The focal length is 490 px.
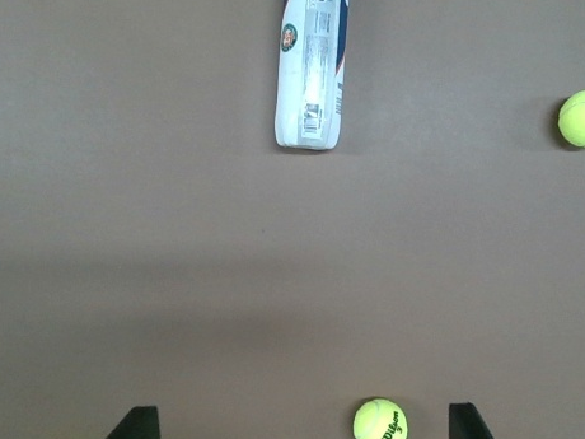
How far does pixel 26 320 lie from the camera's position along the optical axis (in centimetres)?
66.7

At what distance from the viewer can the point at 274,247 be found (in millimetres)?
631

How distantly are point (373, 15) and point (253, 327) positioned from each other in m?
0.418

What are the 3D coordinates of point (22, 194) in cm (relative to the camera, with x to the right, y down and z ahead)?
(-33.9, -3.2, 65.1)

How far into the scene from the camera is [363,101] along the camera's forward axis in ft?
1.991

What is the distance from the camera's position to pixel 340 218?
621 mm

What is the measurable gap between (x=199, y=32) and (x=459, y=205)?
386mm

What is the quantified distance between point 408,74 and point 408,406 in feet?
1.406

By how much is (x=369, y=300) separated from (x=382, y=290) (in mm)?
21

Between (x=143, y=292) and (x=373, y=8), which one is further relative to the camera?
(x=143, y=292)

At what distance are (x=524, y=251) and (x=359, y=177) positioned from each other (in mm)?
232

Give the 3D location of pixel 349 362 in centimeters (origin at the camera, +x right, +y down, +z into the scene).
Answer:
(7.5, 18.7, 63.6)

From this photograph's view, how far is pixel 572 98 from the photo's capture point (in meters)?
0.547

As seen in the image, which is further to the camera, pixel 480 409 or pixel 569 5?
pixel 480 409

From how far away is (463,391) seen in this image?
2.058 ft

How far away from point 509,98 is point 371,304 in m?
0.310

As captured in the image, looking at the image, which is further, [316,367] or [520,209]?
[316,367]

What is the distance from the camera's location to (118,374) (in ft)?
2.179

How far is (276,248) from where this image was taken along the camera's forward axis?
631 mm

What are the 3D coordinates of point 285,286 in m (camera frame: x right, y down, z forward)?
(-0.008, 0.087, 0.634)

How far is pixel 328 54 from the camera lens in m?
0.549
